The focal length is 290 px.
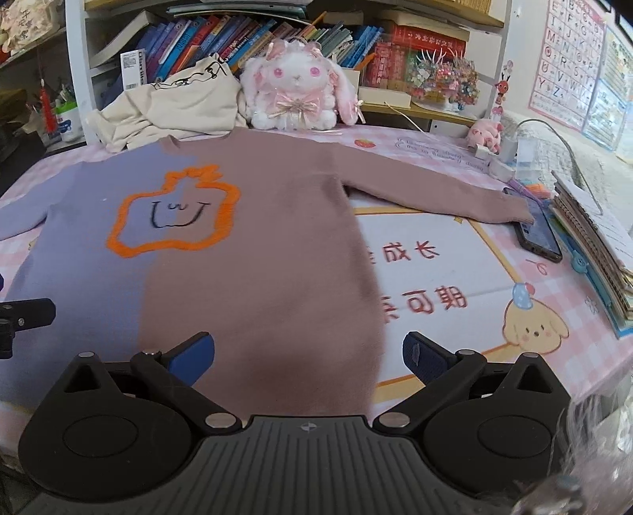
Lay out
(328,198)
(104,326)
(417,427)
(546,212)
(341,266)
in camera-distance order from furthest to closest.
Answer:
(546,212) → (328,198) → (341,266) → (104,326) → (417,427)

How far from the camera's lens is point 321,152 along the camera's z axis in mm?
416

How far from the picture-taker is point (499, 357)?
19.9 cm

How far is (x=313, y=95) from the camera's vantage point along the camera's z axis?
1.512ft

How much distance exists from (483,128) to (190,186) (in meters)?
0.60

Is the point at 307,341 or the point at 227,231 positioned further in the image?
the point at 227,231

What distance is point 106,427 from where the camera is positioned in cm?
4.5

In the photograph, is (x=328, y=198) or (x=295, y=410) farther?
(x=328, y=198)

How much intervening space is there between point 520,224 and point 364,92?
0.43m

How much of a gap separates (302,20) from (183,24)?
25.3cm

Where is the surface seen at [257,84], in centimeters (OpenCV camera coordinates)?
(-8.6, -32.0, 45.2)

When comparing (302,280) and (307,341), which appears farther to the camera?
(302,280)

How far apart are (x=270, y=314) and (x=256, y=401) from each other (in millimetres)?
66

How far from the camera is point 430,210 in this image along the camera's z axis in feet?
1.11

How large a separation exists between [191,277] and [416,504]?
0.743 ft

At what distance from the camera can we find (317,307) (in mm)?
219

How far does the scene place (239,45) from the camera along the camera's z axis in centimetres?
48.3

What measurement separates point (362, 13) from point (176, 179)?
60.5 centimetres

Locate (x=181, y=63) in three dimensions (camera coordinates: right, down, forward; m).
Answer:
(-0.260, -0.419, 0.473)

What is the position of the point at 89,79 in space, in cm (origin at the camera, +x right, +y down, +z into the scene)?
(-45.0, -38.4, 39.7)

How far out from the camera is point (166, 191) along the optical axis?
32.6 cm

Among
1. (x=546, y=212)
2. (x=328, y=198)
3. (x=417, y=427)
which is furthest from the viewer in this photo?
(x=546, y=212)

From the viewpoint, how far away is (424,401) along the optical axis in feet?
0.20
